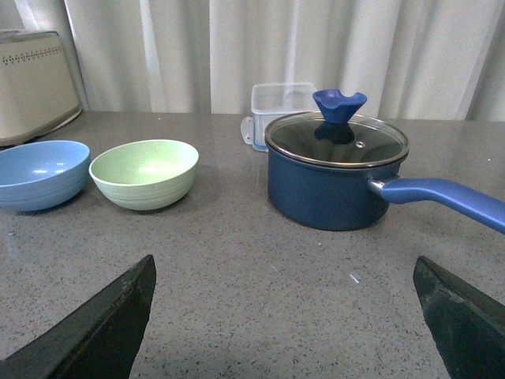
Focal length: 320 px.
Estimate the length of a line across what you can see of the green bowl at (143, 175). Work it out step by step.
Actual size ≈ 12.4 cm
Opposite edges: (90, 174), (195, 174)
Size in the image = 195 - 90 = 105 px
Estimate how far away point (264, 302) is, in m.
0.276
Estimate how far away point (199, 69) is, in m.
0.729
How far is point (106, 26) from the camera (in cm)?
67.0
